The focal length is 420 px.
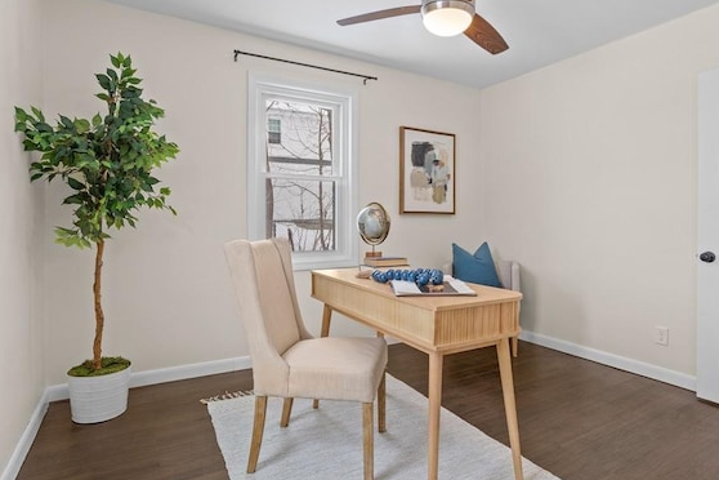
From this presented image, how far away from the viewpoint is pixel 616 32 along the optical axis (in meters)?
3.01

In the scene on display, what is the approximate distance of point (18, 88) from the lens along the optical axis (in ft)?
6.88

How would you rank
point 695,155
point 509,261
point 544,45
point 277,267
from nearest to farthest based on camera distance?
point 277,267 → point 695,155 → point 544,45 → point 509,261

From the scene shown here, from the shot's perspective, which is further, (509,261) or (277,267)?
(509,261)

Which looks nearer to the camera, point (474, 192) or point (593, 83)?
point (593, 83)

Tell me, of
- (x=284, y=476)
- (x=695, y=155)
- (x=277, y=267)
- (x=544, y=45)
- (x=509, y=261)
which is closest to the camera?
(x=284, y=476)

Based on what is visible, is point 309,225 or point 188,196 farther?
point 309,225

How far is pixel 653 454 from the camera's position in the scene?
78.2 inches

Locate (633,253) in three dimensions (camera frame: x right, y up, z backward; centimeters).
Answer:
(207, -10, -309)

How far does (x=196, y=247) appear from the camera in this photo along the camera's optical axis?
3081 millimetres

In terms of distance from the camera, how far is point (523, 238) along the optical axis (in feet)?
13.1

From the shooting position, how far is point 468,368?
3225 mm

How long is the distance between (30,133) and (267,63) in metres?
1.72

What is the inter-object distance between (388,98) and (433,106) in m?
0.54

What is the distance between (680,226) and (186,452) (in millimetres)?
3320

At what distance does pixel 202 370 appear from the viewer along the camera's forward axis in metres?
3.12

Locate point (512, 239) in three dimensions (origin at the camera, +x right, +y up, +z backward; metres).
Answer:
(1.52, 0.01, -4.11)

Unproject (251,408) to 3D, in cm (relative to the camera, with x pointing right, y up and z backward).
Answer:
(-64, -100, -256)

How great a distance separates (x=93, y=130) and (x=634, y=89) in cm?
363

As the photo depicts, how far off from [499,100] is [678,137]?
1.76m

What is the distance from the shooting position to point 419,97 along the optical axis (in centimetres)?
400

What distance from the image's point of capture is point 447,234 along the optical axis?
13.8ft

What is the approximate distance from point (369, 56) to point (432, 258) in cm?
193
